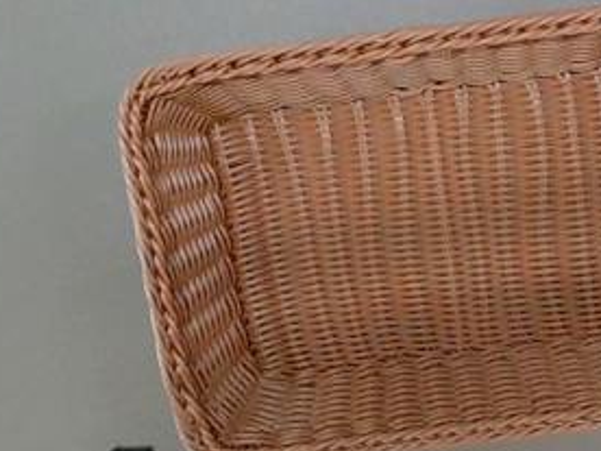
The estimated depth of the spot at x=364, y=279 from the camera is 54.7 cm.
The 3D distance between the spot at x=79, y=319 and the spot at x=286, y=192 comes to 16.0 cm.
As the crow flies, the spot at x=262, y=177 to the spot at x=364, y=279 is 9.2 cm.
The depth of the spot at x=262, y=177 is 54.3 cm.
